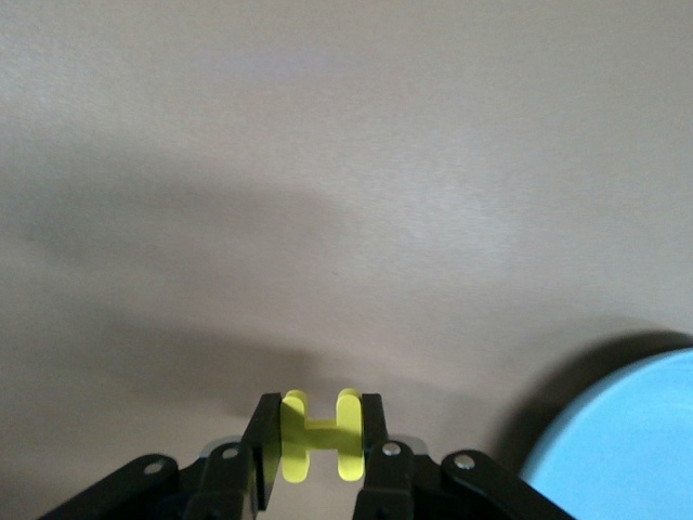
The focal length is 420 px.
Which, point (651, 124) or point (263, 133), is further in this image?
point (651, 124)

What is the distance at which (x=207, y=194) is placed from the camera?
17.9 cm

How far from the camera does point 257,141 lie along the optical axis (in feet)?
0.59

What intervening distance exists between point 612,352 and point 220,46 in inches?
9.36

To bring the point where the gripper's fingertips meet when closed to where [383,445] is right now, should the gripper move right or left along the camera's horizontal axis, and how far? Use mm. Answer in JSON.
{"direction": "right", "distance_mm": 21}

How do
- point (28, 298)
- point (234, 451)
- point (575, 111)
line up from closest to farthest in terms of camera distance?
1. point (234, 451)
2. point (28, 298)
3. point (575, 111)

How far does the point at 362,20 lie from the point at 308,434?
168 mm

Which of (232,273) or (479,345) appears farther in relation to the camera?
(479,345)

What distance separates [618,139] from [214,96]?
0.19 m

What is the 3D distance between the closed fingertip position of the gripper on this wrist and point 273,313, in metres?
0.05

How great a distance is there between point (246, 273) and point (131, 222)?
5.2 cm

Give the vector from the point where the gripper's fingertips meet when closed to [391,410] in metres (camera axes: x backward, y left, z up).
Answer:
(-0.039, -0.031, -0.012)

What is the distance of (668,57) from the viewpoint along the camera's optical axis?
0.20 metres

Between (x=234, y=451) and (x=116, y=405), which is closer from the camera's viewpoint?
(x=234, y=451)

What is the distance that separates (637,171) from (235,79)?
0.20 m

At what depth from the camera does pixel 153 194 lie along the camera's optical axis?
6.91 inches

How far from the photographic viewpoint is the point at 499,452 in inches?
8.41

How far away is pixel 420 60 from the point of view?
18.4cm

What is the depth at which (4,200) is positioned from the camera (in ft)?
0.55

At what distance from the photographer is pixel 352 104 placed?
0.18m

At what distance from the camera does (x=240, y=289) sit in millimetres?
186

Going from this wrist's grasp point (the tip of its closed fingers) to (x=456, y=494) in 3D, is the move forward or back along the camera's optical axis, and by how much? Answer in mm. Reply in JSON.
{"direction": "back", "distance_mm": 62}

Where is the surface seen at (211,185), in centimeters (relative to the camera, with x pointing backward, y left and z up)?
(-17.8, 5.9, 3.2)

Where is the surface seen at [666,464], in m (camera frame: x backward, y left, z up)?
(-0.226, -0.173, -0.110)

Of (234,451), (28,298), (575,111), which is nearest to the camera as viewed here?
(234,451)

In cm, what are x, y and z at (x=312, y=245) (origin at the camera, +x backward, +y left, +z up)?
(-18.8, 1.6, 0.7)
